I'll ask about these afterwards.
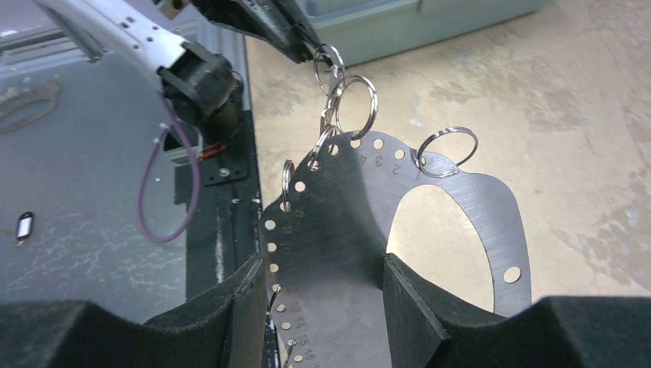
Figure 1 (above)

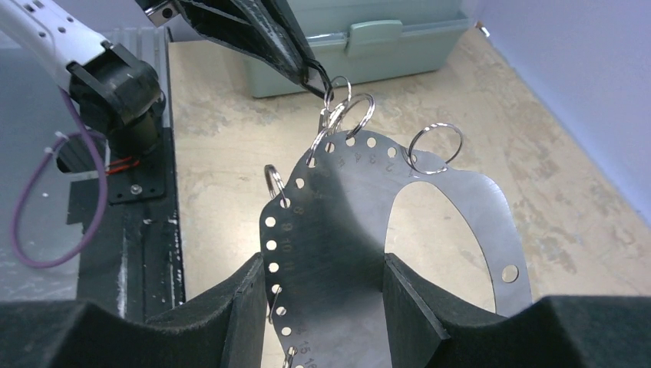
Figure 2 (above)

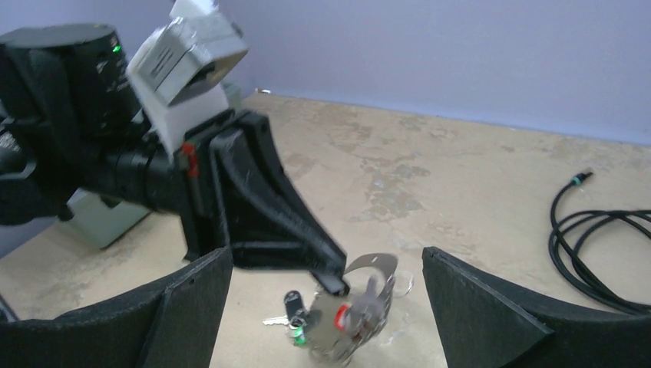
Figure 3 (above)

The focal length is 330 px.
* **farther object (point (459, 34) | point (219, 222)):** point (459, 34)
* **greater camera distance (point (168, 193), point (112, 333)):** point (168, 193)
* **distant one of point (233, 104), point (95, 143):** point (233, 104)
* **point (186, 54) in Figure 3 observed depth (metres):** 0.158
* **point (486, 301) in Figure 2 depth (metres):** 0.434
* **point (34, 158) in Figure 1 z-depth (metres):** 0.564
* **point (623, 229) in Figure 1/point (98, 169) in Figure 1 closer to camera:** point (623, 229) in Figure 1
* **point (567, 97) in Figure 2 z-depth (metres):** 0.663
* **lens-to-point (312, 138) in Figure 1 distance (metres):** 0.519
